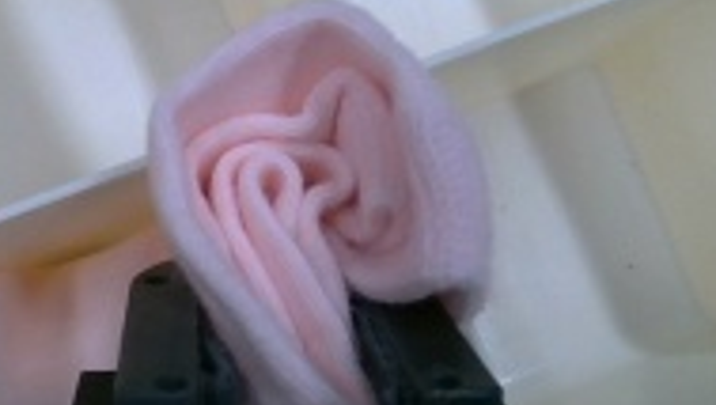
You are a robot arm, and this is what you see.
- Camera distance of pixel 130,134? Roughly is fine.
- ~14 cm
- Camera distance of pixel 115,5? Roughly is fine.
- ~15 cm
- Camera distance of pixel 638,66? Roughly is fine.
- ~16 cm
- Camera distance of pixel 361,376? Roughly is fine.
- ~9 cm
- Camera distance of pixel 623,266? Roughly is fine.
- ~16 cm
